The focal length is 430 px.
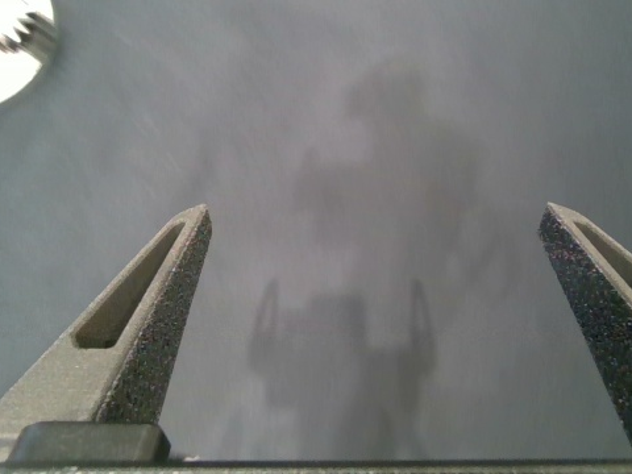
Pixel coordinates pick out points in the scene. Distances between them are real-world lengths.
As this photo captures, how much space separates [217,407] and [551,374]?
246 mm

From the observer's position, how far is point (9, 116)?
13.14 inches

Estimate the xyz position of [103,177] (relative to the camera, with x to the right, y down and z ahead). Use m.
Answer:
(-0.159, -0.045, 0.328)

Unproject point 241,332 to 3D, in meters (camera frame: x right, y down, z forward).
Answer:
(-0.054, 0.070, 0.315)

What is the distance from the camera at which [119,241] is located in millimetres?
322

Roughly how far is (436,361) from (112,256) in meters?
0.25

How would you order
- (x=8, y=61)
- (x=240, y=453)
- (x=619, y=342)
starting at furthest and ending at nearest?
(x=8, y=61)
(x=240, y=453)
(x=619, y=342)

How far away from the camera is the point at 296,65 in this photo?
33.6cm

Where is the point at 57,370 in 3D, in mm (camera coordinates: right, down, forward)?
(-44, 23, 75)

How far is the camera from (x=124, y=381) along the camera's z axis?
0.248 feet

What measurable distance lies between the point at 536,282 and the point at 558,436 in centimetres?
11.4

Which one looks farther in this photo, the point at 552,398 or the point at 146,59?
the point at 146,59

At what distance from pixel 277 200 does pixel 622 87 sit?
292mm

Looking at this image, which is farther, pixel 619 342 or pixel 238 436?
pixel 238 436

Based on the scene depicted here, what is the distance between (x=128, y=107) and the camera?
0.33 meters

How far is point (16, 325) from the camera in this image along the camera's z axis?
1.039 feet

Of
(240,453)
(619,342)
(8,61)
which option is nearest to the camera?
(619,342)

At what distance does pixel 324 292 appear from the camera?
317 millimetres

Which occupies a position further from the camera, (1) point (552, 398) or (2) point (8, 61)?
(2) point (8, 61)

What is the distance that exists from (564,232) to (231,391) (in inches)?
10.33

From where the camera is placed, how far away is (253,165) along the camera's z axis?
0.33 metres

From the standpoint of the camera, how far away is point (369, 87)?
334 mm

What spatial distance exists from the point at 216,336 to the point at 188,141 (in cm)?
14.8
